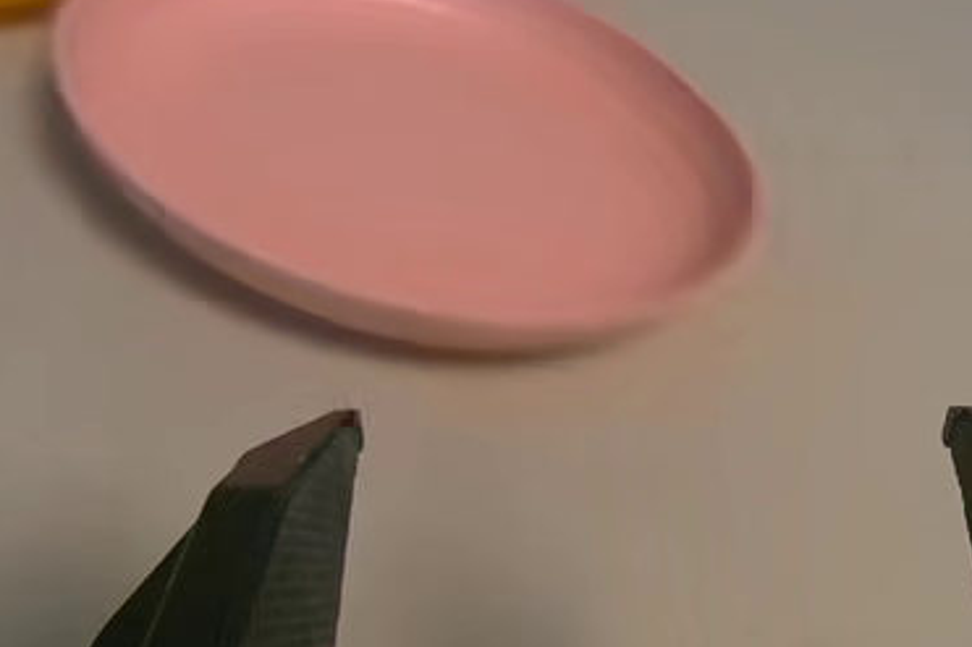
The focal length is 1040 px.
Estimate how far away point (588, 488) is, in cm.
24.0
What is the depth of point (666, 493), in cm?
24.6
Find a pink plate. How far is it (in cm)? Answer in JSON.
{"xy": [402, 140], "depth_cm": 30.6}
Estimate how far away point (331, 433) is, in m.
0.118
